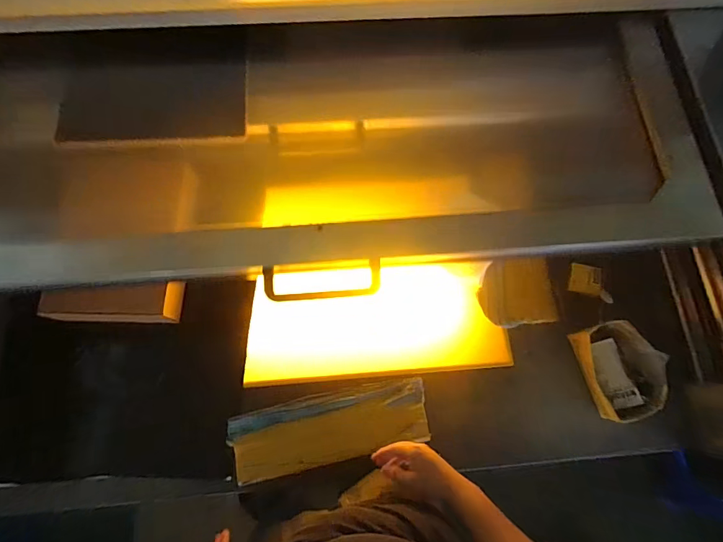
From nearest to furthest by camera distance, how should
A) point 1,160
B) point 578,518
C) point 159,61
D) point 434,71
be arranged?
point 1,160, point 159,61, point 434,71, point 578,518

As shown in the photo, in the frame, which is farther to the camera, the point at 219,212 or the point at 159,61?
the point at 219,212

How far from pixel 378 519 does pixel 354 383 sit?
384 mm

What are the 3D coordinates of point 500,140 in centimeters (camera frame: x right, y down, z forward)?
(35.0, -32.9, 99.9)

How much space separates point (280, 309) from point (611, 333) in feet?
2.501

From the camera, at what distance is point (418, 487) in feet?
2.040

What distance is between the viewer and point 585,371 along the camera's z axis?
2.884 ft

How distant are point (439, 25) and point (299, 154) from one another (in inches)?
17.82

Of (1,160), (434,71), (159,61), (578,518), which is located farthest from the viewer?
(578,518)

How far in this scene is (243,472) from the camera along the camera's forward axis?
80.6cm

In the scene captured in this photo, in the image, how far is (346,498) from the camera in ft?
2.229

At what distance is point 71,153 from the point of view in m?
0.800

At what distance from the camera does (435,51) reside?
0.956 meters

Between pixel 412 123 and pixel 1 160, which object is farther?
pixel 412 123

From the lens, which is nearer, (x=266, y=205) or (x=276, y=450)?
(x=276, y=450)

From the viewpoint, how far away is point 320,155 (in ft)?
3.490

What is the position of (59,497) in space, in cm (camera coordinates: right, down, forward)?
(-70.0, 52.5, 91.8)

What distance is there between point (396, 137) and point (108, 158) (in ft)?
2.209

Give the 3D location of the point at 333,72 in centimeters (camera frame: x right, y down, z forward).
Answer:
(-7.0, -50.5, 100.7)

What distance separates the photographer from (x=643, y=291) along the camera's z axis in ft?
3.092

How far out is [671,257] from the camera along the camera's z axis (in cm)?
87.0

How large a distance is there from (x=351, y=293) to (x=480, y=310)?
407 millimetres

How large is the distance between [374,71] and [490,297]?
2.101ft
